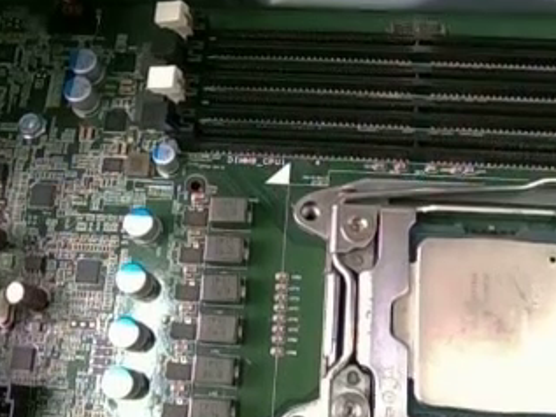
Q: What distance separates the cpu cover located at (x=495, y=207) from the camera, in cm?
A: 18.0 cm, roughly.
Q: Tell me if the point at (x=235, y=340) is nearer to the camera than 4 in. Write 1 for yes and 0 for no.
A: 0
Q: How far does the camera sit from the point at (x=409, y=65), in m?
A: Around 0.196 m.
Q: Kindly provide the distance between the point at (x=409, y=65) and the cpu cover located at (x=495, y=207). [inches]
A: Somewhere around 1.9 in.
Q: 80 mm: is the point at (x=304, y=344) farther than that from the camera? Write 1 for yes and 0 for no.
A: 1
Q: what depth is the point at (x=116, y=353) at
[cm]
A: 17.9 cm, roughly.
